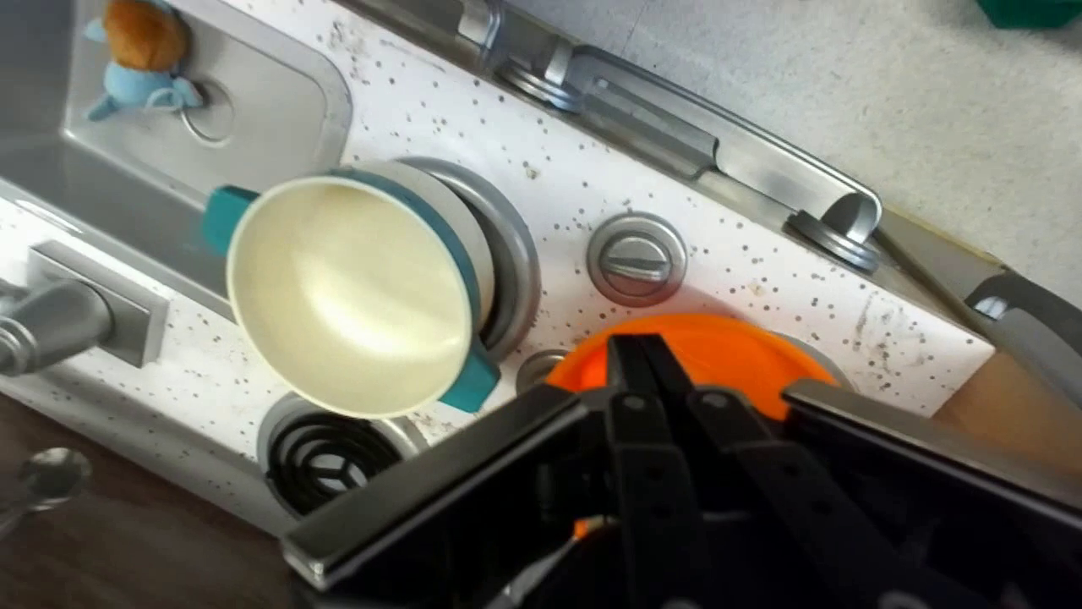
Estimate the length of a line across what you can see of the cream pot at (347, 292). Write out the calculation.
Actual span ~ 12.8 cm
Opposite edges: (352, 165), (371, 418)
Span in the image = sqrt((371 - 352)**2 + (418 - 165)**2) = 254 px
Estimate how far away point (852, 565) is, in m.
0.07
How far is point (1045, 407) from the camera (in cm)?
27.9
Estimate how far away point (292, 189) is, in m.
0.28
